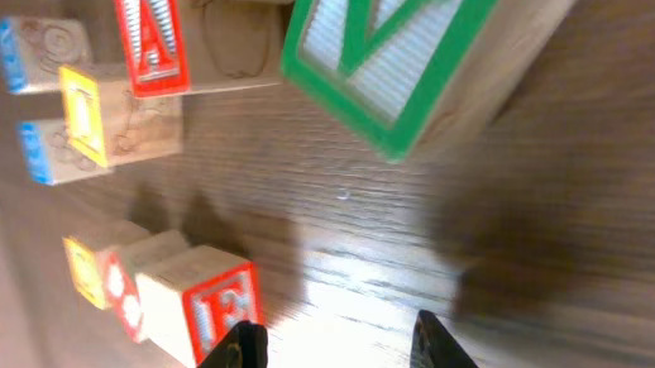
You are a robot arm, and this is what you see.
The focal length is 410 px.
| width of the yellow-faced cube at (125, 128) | 4.1 cm |
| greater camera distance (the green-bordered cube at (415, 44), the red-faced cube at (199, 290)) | the red-faced cube |
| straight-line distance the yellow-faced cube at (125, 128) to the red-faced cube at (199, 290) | 6.2 cm |
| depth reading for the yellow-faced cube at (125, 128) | 14.3 cm |
